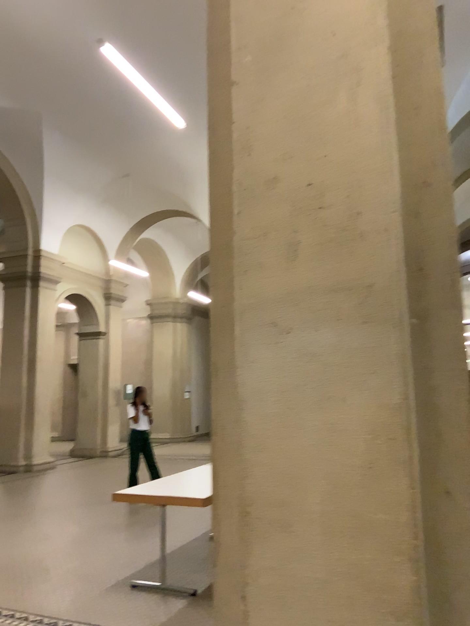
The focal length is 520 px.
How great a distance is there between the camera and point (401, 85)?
74.0 inches

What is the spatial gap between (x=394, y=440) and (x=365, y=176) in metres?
0.84

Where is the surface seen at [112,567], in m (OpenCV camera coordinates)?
(-1.04, 2.16, 4.41)

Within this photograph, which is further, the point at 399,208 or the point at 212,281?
the point at 212,281

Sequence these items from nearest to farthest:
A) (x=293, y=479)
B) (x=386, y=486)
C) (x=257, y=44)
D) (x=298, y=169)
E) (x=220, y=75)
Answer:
(x=386, y=486) → (x=293, y=479) → (x=298, y=169) → (x=257, y=44) → (x=220, y=75)

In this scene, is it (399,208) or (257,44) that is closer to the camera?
(399,208)

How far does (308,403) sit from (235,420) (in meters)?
0.27

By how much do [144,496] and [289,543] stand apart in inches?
103

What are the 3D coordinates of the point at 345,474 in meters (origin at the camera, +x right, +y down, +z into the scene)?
(0.33, 0.50, 1.60)

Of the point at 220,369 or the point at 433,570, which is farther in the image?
the point at 220,369

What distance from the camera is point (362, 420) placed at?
1601 millimetres

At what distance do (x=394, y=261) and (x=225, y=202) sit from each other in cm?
70

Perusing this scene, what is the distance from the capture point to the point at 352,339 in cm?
164

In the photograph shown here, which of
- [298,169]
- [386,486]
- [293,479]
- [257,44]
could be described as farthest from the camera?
[257,44]

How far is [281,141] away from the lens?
183 cm

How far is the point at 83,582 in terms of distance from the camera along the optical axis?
163 inches

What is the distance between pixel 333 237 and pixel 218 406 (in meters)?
0.76

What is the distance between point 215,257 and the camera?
6.75ft

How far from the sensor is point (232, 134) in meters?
1.91

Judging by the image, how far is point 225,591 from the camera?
5.66 ft

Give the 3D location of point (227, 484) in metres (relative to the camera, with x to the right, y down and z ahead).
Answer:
(-0.03, 0.60, 1.82)

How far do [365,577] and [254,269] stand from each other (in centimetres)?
101

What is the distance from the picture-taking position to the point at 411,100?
186 centimetres
